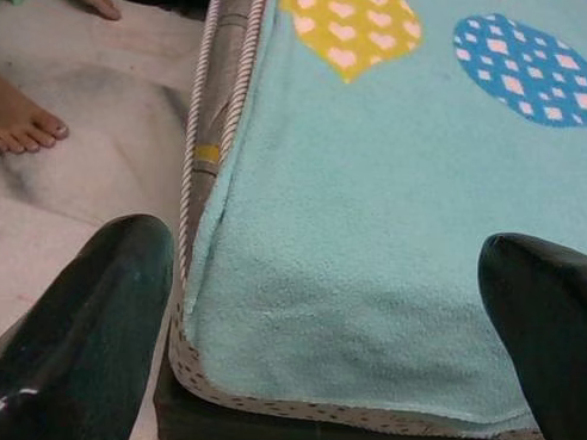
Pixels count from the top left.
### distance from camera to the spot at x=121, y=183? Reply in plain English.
The distance from the camera to the spot at x=121, y=183 is 757mm.

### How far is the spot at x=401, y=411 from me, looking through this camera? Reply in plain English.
From where the picture was taken, the spot at x=401, y=411 is about 291mm away.

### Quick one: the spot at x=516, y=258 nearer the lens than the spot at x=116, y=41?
yep

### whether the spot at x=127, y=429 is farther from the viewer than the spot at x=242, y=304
nope

